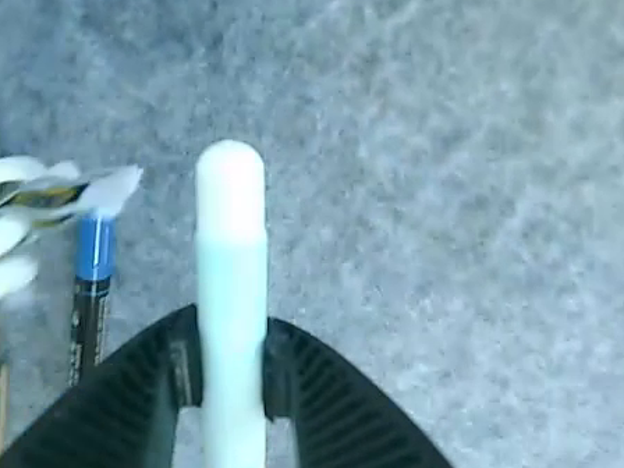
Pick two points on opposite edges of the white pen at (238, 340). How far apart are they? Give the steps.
Physical span: about 1.3 cm
Edge pixels: (199, 340), (263, 340)
Span in the image = 263 - 199 = 64 px
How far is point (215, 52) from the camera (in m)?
0.163
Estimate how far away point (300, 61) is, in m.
0.163
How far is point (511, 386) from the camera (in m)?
0.211
